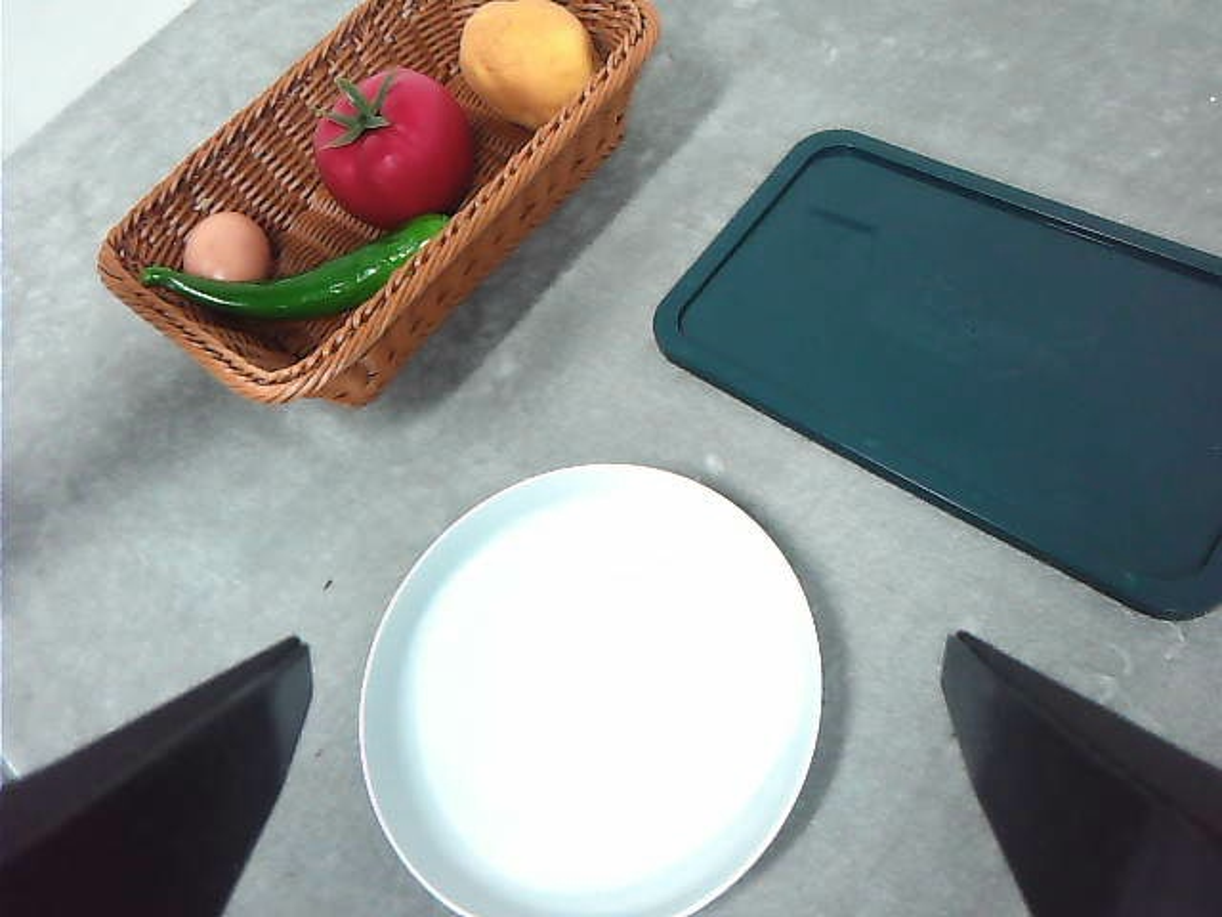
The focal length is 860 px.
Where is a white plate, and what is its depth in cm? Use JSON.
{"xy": [590, 688], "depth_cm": 34.8}
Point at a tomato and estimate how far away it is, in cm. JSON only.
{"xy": [396, 146], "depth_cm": 43.5}
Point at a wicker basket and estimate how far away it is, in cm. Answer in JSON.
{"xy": [485, 213], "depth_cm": 40.9}
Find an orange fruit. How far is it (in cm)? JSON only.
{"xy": [526, 56], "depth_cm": 45.3}
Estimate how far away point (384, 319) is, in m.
0.393
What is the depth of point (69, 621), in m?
0.429
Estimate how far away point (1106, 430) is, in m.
0.352
